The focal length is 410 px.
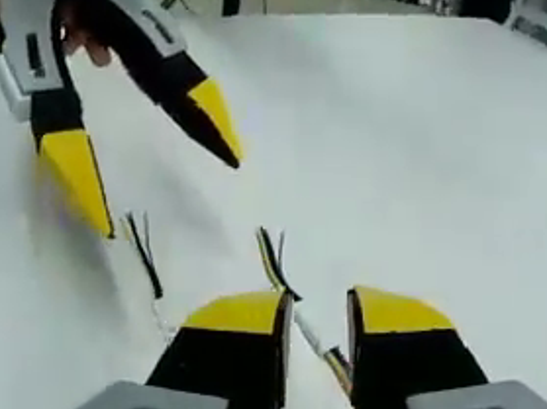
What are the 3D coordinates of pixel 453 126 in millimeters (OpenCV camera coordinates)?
(201, -82, 427)

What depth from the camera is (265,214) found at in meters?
0.290

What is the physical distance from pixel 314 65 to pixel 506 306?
0.378 m

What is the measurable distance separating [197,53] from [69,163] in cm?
36.7

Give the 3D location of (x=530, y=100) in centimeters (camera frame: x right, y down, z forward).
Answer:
(38.5, -14.0, 52.3)

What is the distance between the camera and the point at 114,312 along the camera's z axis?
0.213m

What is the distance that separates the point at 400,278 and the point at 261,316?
17.8 cm

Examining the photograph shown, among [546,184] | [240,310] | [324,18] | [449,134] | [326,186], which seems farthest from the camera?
[324,18]

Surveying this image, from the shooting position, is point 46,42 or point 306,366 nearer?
point 46,42

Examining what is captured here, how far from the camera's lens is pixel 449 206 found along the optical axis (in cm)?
31.9

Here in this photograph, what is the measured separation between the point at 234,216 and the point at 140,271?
7.8 cm

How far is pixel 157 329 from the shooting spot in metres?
0.211

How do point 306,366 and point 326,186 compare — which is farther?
point 326,186

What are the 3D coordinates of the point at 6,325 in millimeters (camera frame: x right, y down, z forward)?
(-146, 76, 189)

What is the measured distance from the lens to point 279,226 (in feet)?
0.930

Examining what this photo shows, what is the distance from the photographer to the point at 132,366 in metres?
0.192

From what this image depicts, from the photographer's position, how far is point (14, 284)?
210 millimetres

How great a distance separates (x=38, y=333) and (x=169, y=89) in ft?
0.504

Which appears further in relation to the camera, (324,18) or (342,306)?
(324,18)

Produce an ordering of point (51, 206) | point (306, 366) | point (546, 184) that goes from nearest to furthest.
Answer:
1. point (306, 366)
2. point (51, 206)
3. point (546, 184)

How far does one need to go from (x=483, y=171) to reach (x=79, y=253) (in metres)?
0.349

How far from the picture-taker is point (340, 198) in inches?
12.27

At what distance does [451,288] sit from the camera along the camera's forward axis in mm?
253
